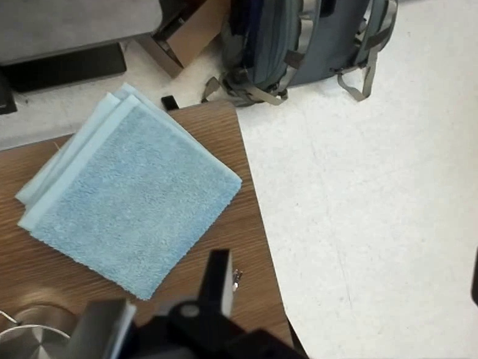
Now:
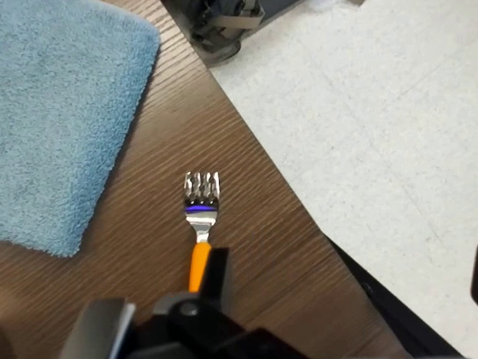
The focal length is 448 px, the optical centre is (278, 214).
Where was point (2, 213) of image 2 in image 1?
[118, 266]
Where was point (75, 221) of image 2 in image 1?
[157, 282]
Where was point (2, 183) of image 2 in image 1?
[124, 248]
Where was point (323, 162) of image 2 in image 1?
[286, 213]
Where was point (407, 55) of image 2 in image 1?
[379, 152]
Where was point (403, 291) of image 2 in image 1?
[309, 332]
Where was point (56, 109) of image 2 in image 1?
[170, 213]
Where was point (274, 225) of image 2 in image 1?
[263, 311]
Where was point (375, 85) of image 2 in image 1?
[346, 167]
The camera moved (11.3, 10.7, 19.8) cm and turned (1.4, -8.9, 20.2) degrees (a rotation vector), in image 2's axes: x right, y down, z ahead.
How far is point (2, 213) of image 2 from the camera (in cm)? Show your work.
Same point in image 1: (118, 266)
Lens distortion: small
Without the rotation = (118, 266) rotated by (-1.4, 8.9, -20.2) degrees = (219, 313)
Shift in x = 219 − 2 = 217 px
Pixels from centre = 219 − 278 = -59 px
Depth = (focal length × move right − pixels from centre × move ahead) / shift = (448 × 11.3 − (-59) × 19.8) / 217 = (5062.4 − (-1168.2)) / 217 = 6230.6 / 217 = 28.7 cm
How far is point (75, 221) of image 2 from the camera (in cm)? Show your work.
Same point in image 1: (157, 282)
Lens distortion: small
Without the rotation = (157, 282) rotated by (-1.4, 8.9, -20.2) degrees = (259, 316)
Shift in x = 259 − 75 = 184 px
Pixels from centre = 259 − 278 = -19 px
Depth = (focal length × move right − pixels from centre × move ahead) / shift = (448 × 11.3 − (-19) × 19.8) / 184 = (5062.4 − (-376.2)) / 184 = 5438.6 / 184 = 29.6 cm
